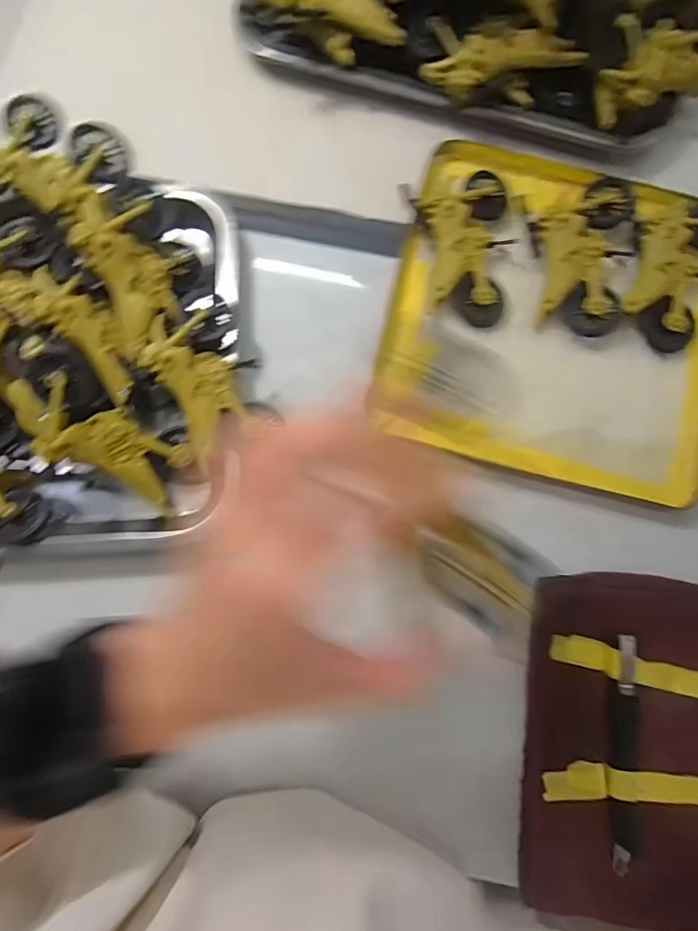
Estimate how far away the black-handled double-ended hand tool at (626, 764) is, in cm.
28.6
